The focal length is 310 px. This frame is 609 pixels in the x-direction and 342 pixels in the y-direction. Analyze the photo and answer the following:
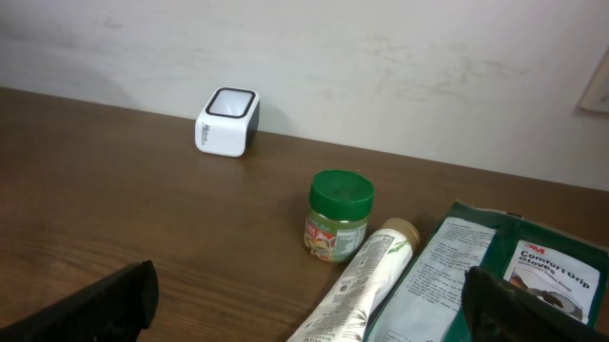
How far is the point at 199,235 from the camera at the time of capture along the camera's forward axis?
358 mm

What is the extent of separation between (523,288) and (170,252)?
1.093 ft

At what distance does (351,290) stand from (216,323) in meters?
0.120

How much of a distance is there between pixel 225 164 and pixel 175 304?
0.268 meters

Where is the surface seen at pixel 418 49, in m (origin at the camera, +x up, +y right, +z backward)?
(0.206, 0.200, -0.527)

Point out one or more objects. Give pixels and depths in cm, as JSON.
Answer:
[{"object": "white tube", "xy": [357, 284], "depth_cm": 27.0}, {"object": "green packet", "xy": [447, 271], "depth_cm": 28.5}, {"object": "green-lidded jar", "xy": [340, 218], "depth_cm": 30.6}]

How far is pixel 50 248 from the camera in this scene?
320 mm

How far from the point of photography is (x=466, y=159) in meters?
0.596

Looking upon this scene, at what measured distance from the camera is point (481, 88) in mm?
534

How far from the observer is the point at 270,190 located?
0.457m

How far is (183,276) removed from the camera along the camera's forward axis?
0.305 meters

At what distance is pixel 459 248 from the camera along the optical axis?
11.98 inches

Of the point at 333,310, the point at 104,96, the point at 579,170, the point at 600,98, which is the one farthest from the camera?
the point at 104,96

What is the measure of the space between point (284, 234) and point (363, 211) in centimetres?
11.1

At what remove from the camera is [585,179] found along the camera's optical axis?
567mm

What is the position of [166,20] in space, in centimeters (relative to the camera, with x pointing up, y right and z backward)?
(29.1, -26.4, -59.6)

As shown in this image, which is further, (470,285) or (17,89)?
(17,89)

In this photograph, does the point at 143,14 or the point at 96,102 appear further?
the point at 96,102
